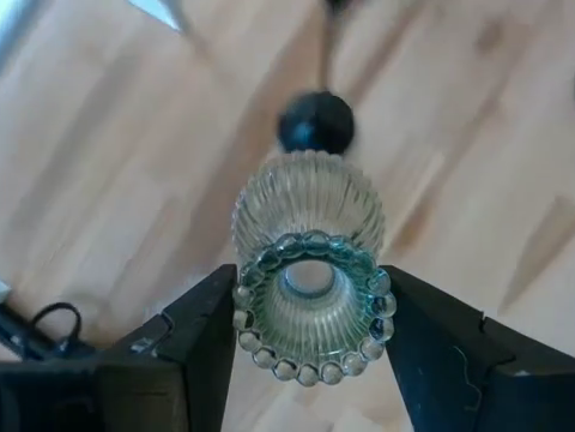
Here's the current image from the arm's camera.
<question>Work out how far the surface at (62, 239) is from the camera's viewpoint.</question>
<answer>35.2 cm.</answer>
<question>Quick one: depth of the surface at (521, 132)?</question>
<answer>34.4 cm.</answer>
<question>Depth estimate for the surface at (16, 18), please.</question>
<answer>21.0 cm.</answer>
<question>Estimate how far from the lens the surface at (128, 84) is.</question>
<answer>35.8 cm.</answer>
